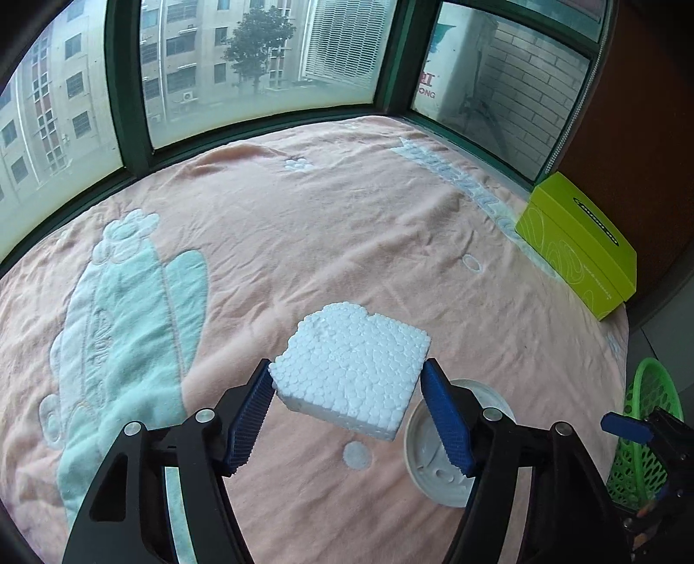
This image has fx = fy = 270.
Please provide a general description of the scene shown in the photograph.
A black two-fingered gripper holds a white foam block above a pink fabric surface with pale blue designs. A white round lid-like object, a green box and a green perforated basket are also visible. Green-framed windows behind the surface look out onto buildings.
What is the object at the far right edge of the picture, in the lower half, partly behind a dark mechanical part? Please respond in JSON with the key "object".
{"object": "green perforated basket"}
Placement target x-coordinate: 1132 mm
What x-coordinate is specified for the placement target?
The specified x-coordinate for the placement target is 1132 mm.
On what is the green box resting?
The green box is resting on the pink fabric.
What's the camera's distance to the spot at pixel (211, 155)?
Around 327 mm
What's the depth of the pink quilted blanket seen at (303, 243) in this frame?
Around 260 mm
